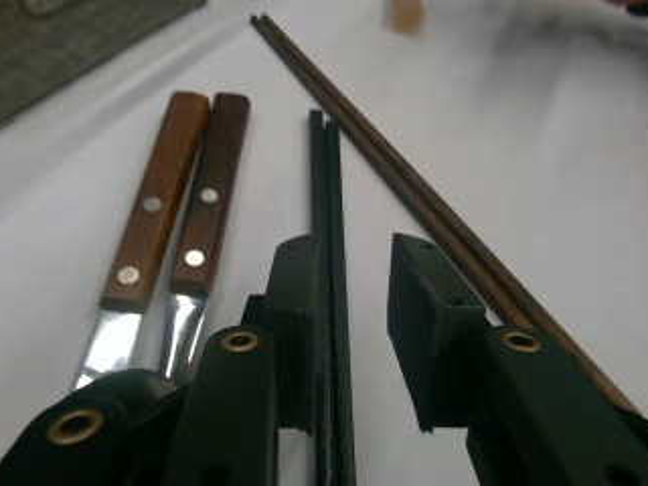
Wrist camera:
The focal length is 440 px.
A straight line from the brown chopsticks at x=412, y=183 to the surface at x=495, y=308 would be 6.1 cm long.
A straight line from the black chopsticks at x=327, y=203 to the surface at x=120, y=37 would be 12.7 cm long.
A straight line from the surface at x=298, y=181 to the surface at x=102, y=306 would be 8.9 cm long.
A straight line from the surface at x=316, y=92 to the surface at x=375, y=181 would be 5.9 cm long.
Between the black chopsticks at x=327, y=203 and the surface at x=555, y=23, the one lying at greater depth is the surface at x=555, y=23.
